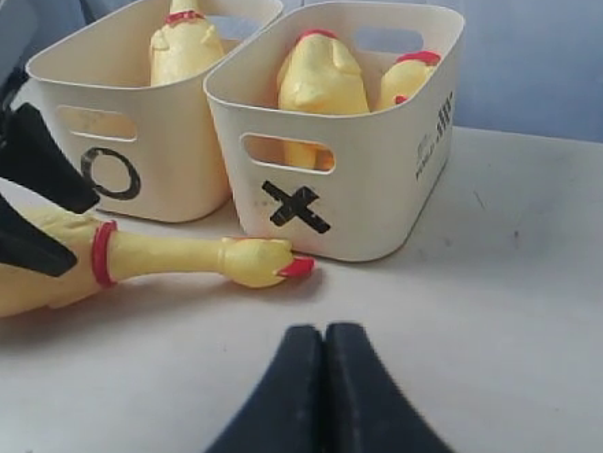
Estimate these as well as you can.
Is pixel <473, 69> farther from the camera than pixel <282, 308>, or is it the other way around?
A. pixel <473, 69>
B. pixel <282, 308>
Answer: A. pixel <473, 69>
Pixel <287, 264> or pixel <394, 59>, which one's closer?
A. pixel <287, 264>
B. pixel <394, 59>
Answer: A. pixel <287, 264>
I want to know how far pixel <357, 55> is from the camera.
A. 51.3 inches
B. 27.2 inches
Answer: B. 27.2 inches
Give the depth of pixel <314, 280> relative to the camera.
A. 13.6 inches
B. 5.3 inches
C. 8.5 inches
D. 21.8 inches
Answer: D. 21.8 inches
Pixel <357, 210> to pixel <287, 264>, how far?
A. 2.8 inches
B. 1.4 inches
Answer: A. 2.8 inches
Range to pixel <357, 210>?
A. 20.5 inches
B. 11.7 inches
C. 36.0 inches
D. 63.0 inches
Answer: A. 20.5 inches
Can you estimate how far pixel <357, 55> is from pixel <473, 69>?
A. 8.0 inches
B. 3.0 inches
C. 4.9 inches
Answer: A. 8.0 inches
